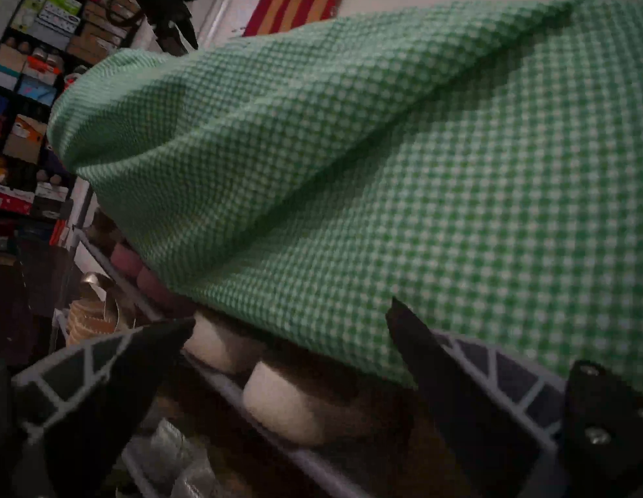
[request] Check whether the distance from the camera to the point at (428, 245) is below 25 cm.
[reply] Yes
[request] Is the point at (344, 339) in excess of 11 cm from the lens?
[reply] Yes
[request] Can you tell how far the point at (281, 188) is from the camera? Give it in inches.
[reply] Looks like 7.6 in.
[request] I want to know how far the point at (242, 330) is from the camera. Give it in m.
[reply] Close to 0.259 m.
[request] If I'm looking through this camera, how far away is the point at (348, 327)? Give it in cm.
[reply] 15.2 cm from the camera.
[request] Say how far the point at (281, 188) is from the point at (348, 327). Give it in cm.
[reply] approx 9.3 cm
